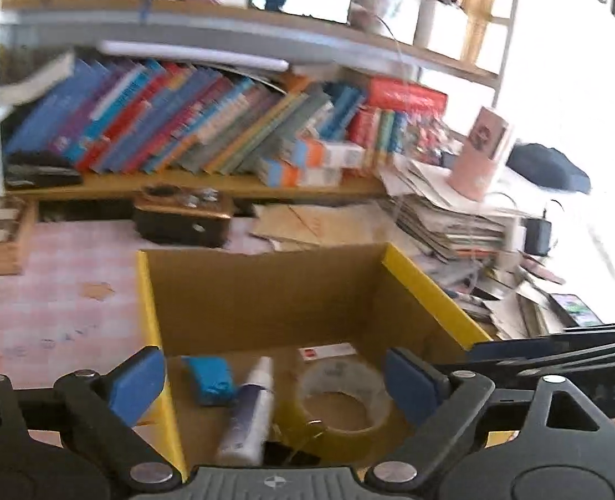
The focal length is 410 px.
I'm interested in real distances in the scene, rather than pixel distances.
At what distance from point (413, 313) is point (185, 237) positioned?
0.325m

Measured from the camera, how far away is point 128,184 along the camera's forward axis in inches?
24.00

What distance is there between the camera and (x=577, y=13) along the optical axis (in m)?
1.145

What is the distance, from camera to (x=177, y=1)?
1.589 feet

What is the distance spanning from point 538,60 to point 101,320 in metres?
1.507

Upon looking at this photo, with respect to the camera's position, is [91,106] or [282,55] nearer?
[91,106]

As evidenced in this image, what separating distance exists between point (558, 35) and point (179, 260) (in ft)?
5.102

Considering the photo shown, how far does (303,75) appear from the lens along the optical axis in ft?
2.275

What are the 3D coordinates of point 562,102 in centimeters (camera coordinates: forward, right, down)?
(133.4, 101.5, -57.6)

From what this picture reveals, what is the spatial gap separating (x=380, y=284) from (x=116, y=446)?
1.192ft

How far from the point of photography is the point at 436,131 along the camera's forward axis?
82.5cm

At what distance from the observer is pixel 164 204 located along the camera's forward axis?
529 mm

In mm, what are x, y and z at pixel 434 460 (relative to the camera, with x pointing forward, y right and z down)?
(63, 23, 37)

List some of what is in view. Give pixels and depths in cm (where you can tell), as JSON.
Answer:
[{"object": "box", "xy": [155, 328]}, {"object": "tape roll", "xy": [337, 403], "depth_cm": 35.6}]

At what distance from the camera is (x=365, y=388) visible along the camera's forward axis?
13.89 inches

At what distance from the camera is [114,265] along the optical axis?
1.573 feet
